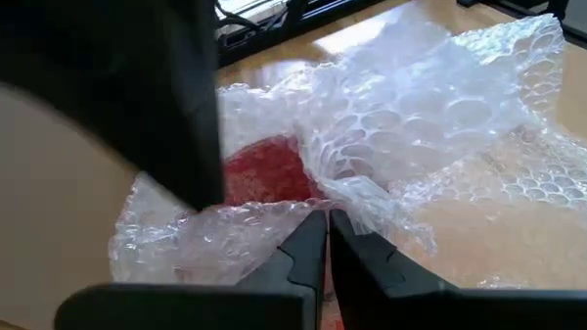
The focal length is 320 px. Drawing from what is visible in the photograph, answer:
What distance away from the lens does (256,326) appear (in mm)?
36

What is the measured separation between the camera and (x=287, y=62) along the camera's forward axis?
43.4 cm

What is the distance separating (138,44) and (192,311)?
0.070 m

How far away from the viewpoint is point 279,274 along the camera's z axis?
6.4cm

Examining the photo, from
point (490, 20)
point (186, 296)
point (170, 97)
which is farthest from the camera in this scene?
point (490, 20)

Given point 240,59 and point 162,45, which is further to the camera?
point 240,59

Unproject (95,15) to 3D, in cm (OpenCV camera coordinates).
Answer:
(-4.8, -3.6, 7.7)

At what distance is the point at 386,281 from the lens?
5.9 cm

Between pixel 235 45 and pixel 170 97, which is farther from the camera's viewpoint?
pixel 235 45

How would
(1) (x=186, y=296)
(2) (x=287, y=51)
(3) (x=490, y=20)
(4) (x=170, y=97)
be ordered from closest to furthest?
(1) (x=186, y=296), (4) (x=170, y=97), (3) (x=490, y=20), (2) (x=287, y=51)

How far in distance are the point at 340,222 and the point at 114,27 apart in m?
0.077

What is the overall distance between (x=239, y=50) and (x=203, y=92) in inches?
16.45

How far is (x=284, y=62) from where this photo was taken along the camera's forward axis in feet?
1.434

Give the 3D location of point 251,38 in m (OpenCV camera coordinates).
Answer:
(-0.062, -0.187, 0.474)

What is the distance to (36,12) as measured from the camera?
0.074 m

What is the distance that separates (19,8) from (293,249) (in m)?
0.084

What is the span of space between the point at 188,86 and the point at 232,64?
42.5 cm

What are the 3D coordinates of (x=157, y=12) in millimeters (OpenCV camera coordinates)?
(-33, -37, 77)

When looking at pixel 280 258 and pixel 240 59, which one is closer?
pixel 280 258

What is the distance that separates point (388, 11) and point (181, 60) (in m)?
0.425

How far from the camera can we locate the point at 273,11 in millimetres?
486

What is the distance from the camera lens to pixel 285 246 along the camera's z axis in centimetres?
7.7

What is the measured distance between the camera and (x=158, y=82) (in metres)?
0.085
